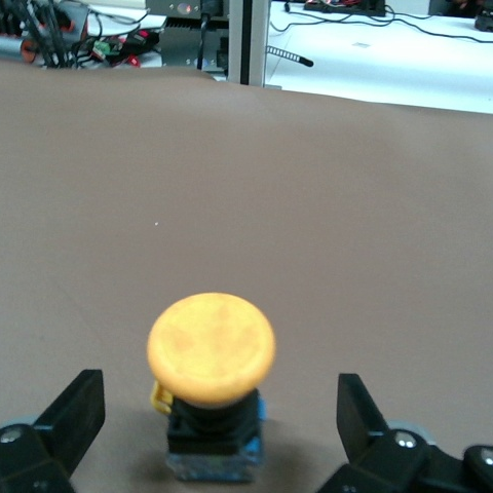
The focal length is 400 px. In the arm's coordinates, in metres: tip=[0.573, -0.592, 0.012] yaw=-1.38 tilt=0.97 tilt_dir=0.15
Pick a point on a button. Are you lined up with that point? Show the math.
Button: pixel (212, 346)
Spot straight below the gripper: (221, 401)
Gap right in the picture ~ -0.003 m
Gap up in the picture ~ -0.019 m, ignoring height (the point only appears above the landing spot because of the viewpoint)
Picture right, in the arm's axes = (cos(yaw), sin(yaw)) = (cos(-1.38), sin(-1.38)) = (0.190, -0.982)
Picture up, in the arm's axes = (-sin(yaw), cos(yaw)) = (0.982, 0.190)
Move = gap right * picture right + gap up * picture up = -0.003 * (0.190, -0.982) + (-0.019) * (0.982, 0.190) = (-0.019, -0.001) m
New position = tip + move = (0.573, -0.592) + (-0.019, -0.001) = (0.554, -0.593) m
Length of the move = sqrt((-0.019)**2 + (-0.001)**2) = 0.019 m
Lined up (within 0.02 m)? 0.019 < 0.02, so yes
